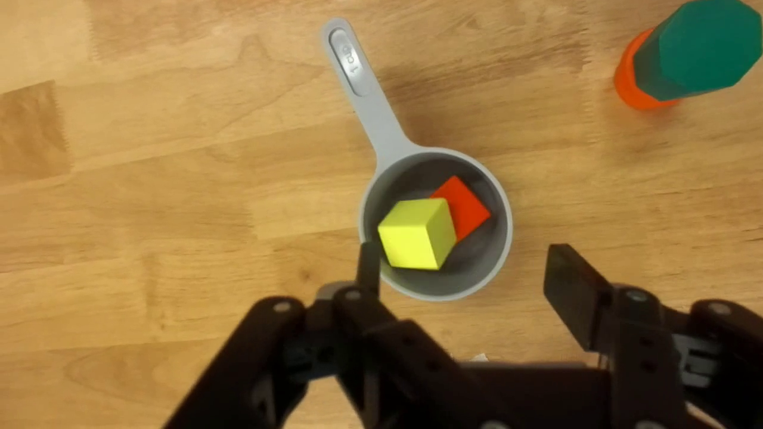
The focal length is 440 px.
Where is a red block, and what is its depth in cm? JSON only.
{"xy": [467, 210], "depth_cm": 26.3}
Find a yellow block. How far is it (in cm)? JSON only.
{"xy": [411, 242], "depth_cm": 24.4}
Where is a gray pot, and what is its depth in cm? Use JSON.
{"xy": [477, 263], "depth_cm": 27.4}
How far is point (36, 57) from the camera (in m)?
0.361
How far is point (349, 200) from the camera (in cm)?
31.5
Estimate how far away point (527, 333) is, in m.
0.299
